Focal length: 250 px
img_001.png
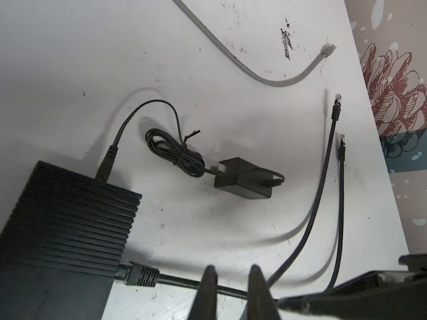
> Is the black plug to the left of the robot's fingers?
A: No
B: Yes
B
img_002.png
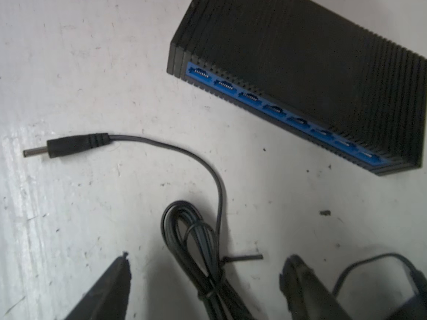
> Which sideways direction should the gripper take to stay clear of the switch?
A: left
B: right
A
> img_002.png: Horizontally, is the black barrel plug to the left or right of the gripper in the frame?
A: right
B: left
B
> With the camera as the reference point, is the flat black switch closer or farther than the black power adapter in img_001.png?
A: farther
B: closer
B
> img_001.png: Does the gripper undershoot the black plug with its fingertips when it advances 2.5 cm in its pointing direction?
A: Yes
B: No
A
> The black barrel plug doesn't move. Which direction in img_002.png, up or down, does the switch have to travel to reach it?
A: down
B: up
A
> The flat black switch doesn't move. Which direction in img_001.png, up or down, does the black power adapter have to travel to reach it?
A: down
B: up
A
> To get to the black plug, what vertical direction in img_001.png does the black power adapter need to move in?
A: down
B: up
A
